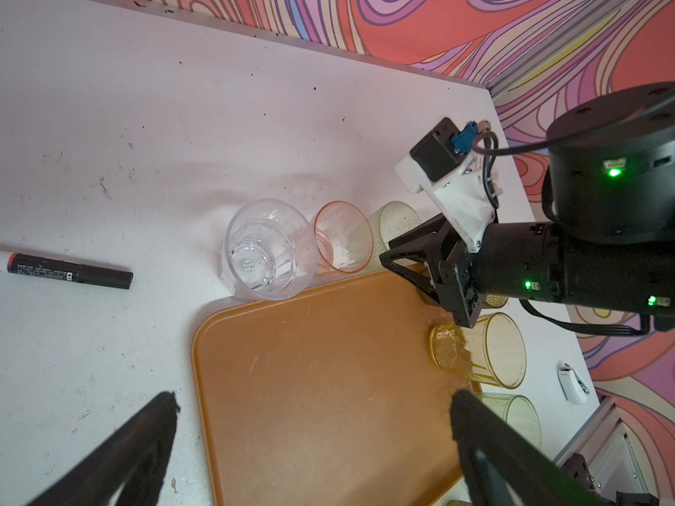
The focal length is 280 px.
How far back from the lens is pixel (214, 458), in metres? 0.252
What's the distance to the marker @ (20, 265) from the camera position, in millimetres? 199
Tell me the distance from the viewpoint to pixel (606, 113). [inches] 6.5
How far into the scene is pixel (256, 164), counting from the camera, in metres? 0.343
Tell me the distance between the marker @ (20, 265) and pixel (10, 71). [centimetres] 17.5
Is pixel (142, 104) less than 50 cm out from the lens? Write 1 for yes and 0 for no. 1
